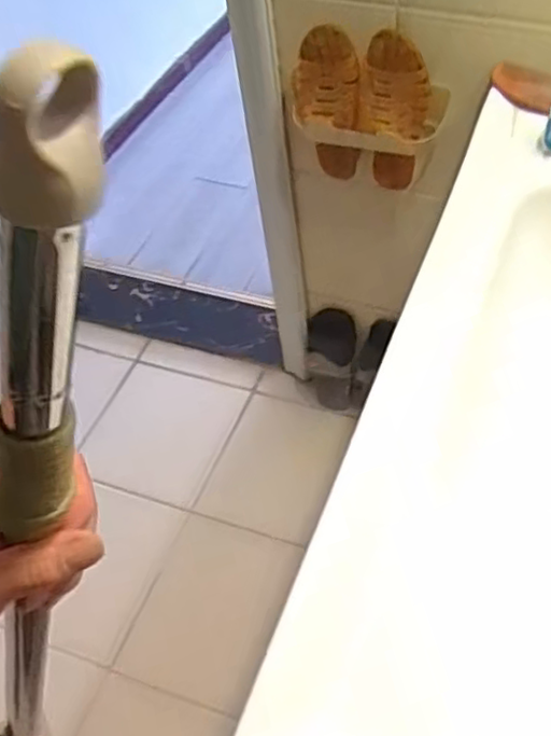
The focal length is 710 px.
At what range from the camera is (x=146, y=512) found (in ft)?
4.691

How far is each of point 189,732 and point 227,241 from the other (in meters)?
1.109

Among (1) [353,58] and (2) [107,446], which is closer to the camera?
(1) [353,58]

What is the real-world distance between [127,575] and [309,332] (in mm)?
551

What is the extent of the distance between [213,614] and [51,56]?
123.0 centimetres

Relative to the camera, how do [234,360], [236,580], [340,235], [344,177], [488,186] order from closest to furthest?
[488,186] < [344,177] < [340,235] < [236,580] < [234,360]

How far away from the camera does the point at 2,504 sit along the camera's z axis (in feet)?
1.078

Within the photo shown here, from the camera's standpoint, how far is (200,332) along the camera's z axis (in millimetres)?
1665

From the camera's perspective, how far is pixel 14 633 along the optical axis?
2.120 feet

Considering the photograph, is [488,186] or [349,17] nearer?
[488,186]

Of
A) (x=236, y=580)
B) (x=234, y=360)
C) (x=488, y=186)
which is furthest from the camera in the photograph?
(x=234, y=360)

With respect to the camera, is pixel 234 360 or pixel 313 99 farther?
pixel 234 360

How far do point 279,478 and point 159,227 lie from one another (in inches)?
30.48

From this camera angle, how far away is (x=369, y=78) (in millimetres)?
890

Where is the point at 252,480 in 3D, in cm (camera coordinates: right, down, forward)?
(-4.4, 23.7, 158.5)

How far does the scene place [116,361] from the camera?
66.35 inches

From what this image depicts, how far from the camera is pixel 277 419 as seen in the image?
1593mm

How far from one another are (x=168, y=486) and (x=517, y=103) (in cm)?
111.9

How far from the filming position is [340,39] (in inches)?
35.46

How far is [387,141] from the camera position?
37.00 inches

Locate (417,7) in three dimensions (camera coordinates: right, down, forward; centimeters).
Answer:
(17.6, -45.1, 83.0)

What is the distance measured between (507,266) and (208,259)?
117.3 cm

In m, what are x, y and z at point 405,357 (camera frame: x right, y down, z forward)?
(0.118, -0.011, 0.635)
